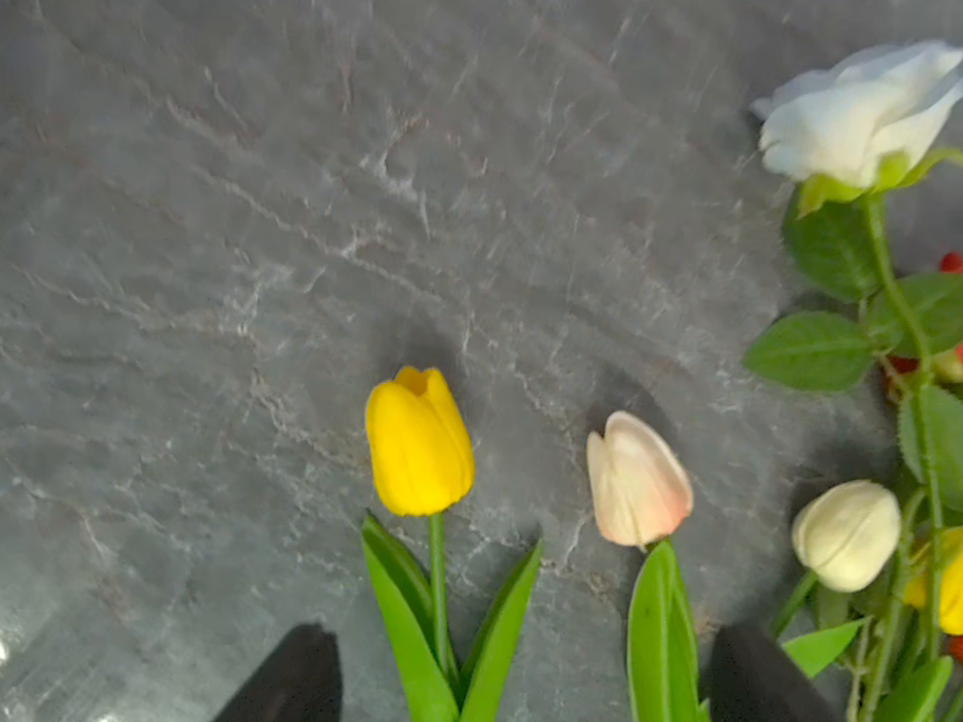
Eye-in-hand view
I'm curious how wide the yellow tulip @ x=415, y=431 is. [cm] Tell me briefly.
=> Measured across, the yellow tulip @ x=415, y=431 comes to 3.2 cm.
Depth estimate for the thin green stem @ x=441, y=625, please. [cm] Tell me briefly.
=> The camera is separated from the thin green stem @ x=441, y=625 by 22.4 cm.
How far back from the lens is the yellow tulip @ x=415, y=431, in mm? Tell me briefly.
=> From where the picture was taken, the yellow tulip @ x=415, y=431 is about 210 mm away.
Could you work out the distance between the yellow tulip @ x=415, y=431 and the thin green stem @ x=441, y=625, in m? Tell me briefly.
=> From the yellow tulip @ x=415, y=431 to the thin green stem @ x=441, y=625 it is 0.068 m.
